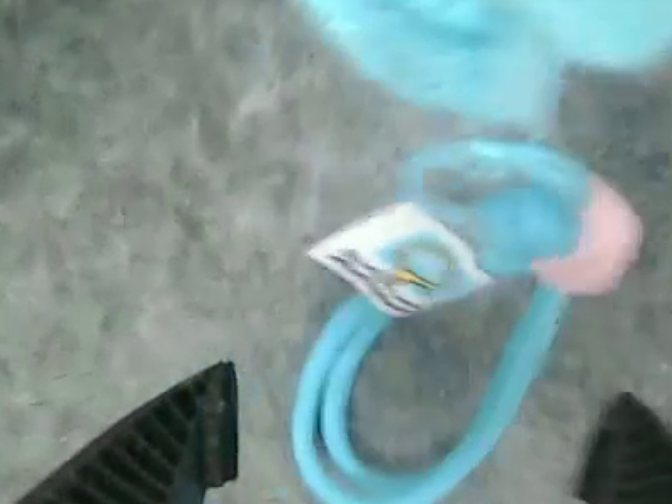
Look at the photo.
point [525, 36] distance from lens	7 inches
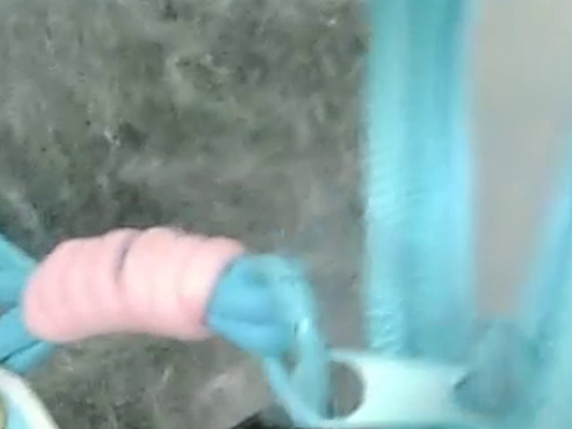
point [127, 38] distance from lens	7 inches
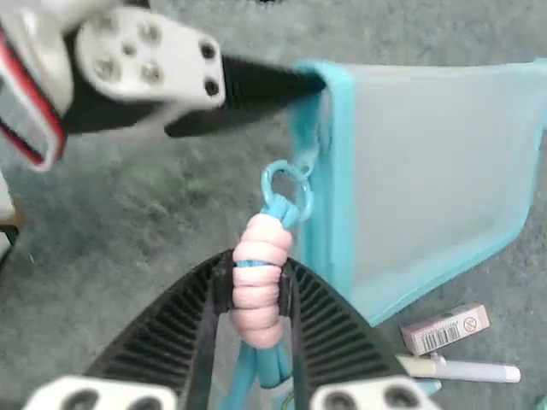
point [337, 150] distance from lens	6 inches
